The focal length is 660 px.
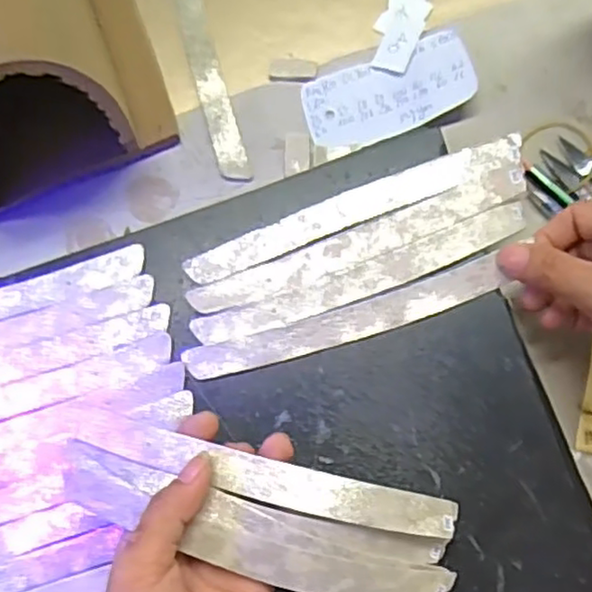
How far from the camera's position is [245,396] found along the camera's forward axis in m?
0.355

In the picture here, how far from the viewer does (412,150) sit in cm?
38.8

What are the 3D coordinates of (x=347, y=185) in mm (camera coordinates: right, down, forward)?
(28, -59, 379)

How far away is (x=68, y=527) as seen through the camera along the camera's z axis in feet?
1.100

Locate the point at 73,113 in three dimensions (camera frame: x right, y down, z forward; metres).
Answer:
(-0.136, -0.109, 0.418)

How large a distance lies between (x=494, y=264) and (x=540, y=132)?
0.114 m

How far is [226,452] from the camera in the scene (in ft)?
0.943

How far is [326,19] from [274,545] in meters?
0.338

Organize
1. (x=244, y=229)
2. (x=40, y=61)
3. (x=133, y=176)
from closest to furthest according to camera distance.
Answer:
(x=40, y=61), (x=244, y=229), (x=133, y=176)

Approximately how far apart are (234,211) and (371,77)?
13.5 centimetres

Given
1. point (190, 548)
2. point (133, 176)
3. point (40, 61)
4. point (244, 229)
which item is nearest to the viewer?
point (190, 548)

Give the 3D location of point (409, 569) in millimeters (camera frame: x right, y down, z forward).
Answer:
(53, 127, 292)

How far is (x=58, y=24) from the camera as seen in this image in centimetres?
36.1

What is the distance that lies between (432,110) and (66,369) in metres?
0.269

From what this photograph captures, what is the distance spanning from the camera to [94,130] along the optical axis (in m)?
0.425

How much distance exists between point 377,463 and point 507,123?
0.748ft

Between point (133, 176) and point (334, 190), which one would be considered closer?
point (334, 190)

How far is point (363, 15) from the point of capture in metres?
0.457

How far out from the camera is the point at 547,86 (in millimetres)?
436

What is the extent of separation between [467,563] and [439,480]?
0.045 meters

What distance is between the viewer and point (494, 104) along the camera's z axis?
435 millimetres

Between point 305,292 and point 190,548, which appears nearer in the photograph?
point 190,548
